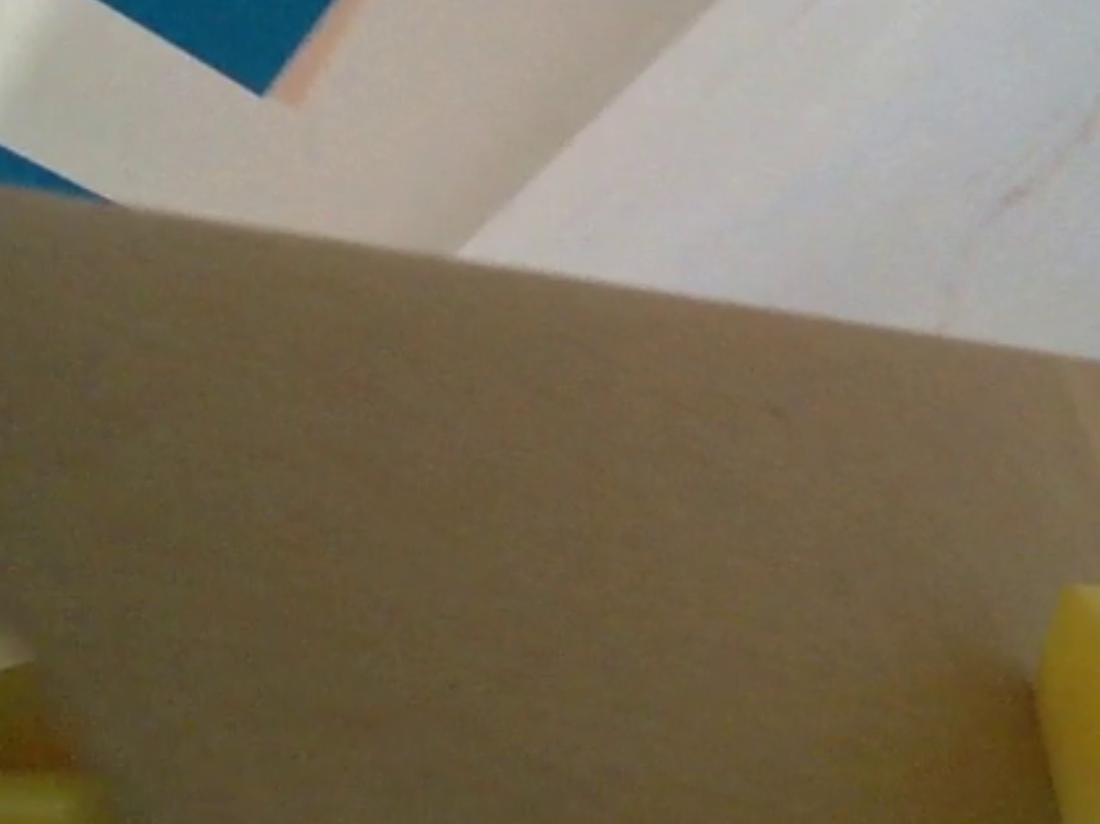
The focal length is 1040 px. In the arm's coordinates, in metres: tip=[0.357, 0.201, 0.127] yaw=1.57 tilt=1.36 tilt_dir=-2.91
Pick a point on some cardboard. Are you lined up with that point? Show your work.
Cardboard: pixel (423, 576)
Going straight down, the gripper lands at: (710, 641)
Error right in the image ≈ 0.006 m, ignoring height (the point only appears left of the landing spot because of the viewpoint)
Error up in the image ≈ -0.008 m, ignoring height (the point only appears above the landing spot because of the viewpoint)
Image right, in the arm's axes = (cos(yaw), sin(yaw)) = (cos(1.57), sin(1.57)) = (0.001, 1.000)
Image up, in the arm's axes = (-sin(yaw), cos(yaw)) = (-1.000, 0.001)
Move = error right × image right + error up × image up = 0.006 × (0.001, 1.000) + (-0.008) × (-1.000, 0.001) = (0.008, 0.006) m
New position = tip + move = (0.357, 0.201) + (0.008, 0.006) = (0.365, 0.207) m
Distance to move = √(0.008² + 0.006²) = 0.010 m
Lined up (within 0.02 m)? 0.010 < 0.02, so yes
